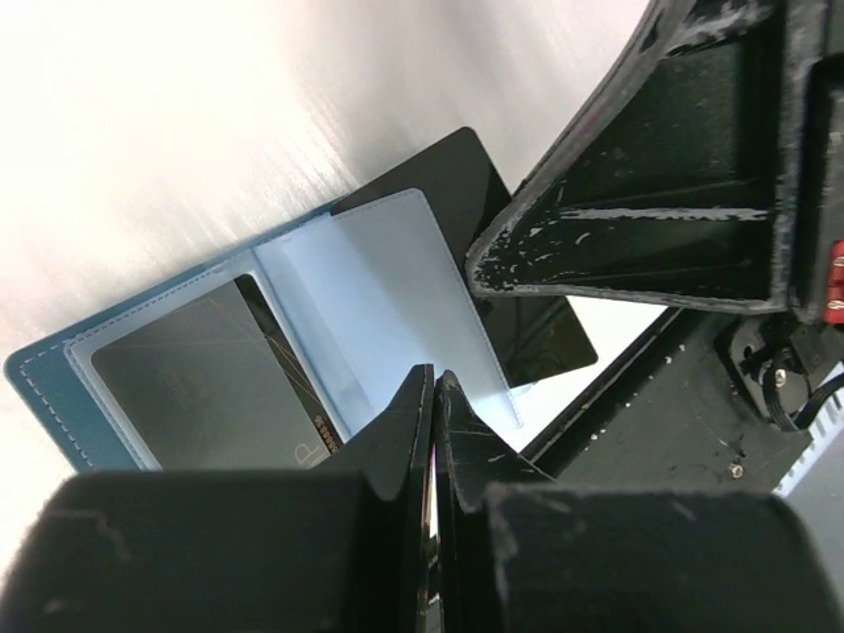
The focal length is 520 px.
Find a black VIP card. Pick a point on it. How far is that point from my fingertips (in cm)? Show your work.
Where the fingertips would meet: pixel (432, 383), depth ~ 14.9 cm
Black VIP card: pixel (209, 383), depth ~ 15.4 cm
Ahead = object depth - fingertip depth = 15.4 - 14.9 = 0.5 cm
Right of the fingertips ~ -6.7 cm
Down from the fingertips ~ 0.1 cm
Straight-line distance = sqrt(ahead**2 + right**2 + down**2) = sqrt(0.5**2 + (-6.7)**2 + 0.1**2) = 6.7 cm
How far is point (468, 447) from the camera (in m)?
0.088
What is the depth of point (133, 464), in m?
0.140
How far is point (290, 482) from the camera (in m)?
0.034
